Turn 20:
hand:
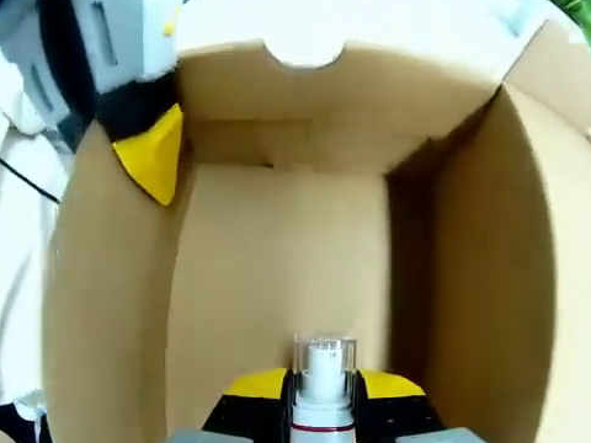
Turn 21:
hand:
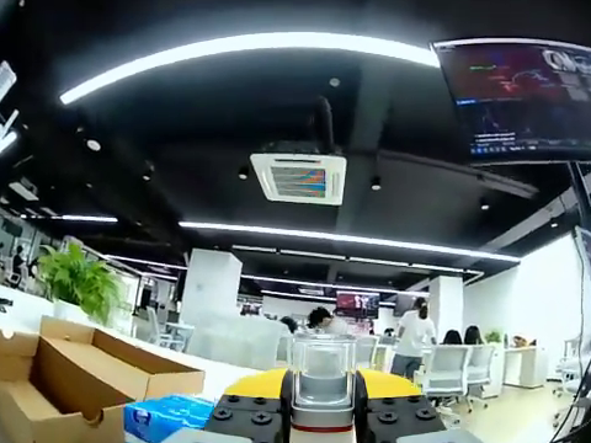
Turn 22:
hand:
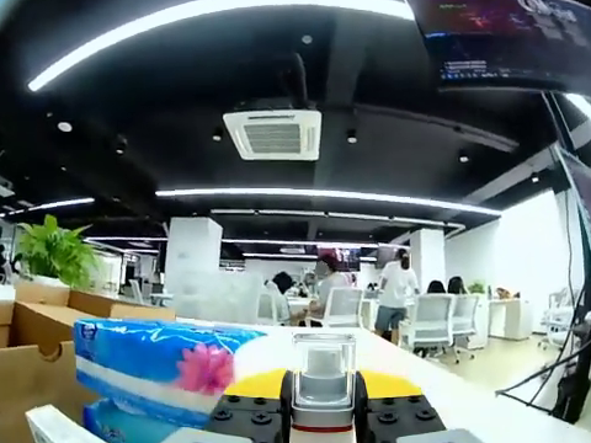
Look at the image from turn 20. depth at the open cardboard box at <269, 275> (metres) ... 0.139
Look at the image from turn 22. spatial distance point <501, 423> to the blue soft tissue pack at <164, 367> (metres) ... 0.325
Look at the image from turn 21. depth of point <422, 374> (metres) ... 2.127
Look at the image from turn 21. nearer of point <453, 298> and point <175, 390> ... point <175, 390>
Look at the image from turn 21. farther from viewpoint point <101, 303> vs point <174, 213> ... point <174, 213>
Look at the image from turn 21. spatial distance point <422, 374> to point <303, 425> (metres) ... 2.868
